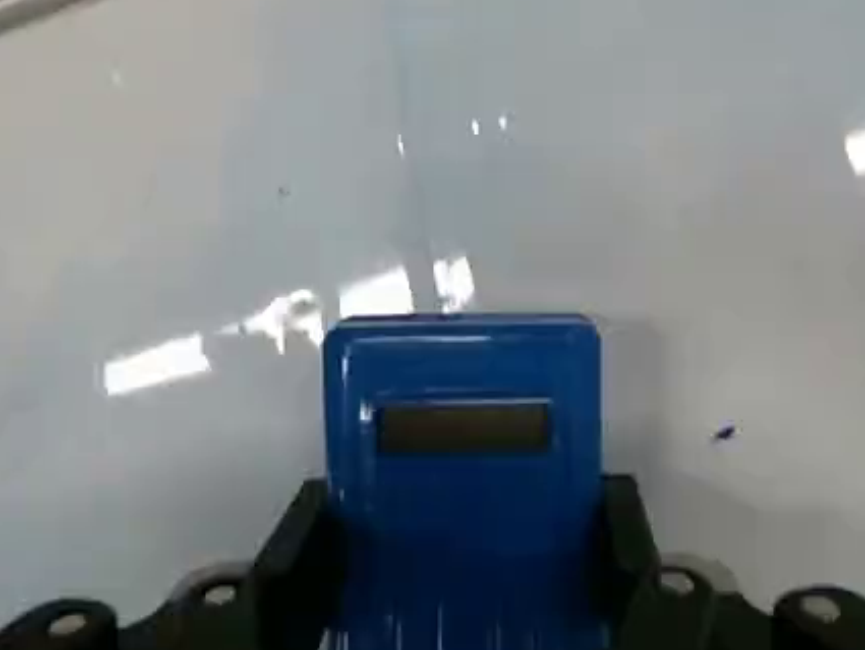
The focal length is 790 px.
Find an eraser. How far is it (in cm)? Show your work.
Pixel: (458, 439)
Endpoints: (337, 515), (594, 512)
Size in the image = √((594 - 337)² + (515 - 512)²) = 257 px
Physical size ≈ 4.3 cm
Distance from the camera = focal length × physical size / size in the image = 790 × 4.3 / 257 = 13.2 cm
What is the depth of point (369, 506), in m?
0.13
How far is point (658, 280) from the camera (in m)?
0.17
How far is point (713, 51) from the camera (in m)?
0.17
